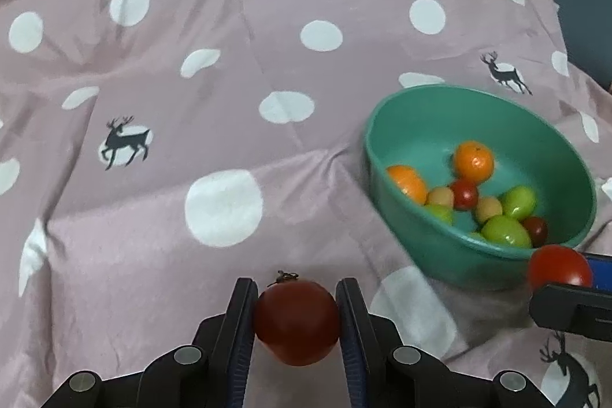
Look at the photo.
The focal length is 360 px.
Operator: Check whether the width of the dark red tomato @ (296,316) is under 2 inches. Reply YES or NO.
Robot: YES
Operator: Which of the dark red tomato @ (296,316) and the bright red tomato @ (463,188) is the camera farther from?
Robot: The bright red tomato
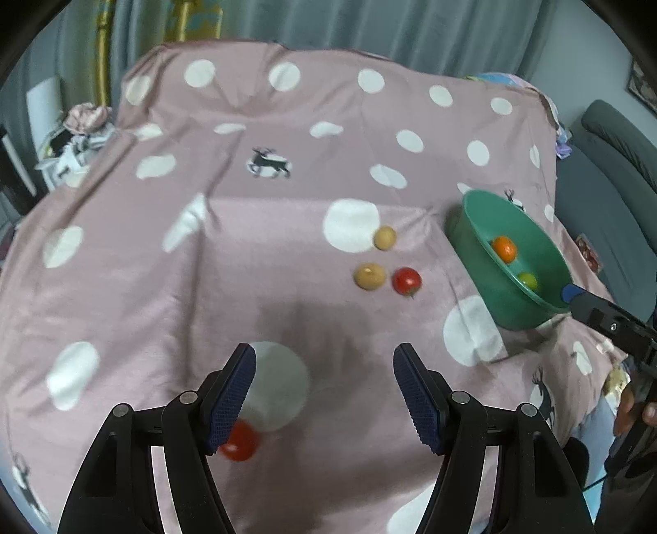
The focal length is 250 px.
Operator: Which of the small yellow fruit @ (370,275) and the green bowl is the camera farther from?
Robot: The green bowl
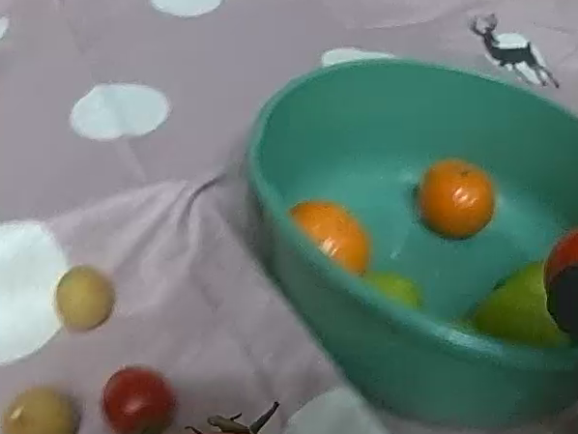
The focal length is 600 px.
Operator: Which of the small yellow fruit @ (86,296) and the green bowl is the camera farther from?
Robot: The green bowl
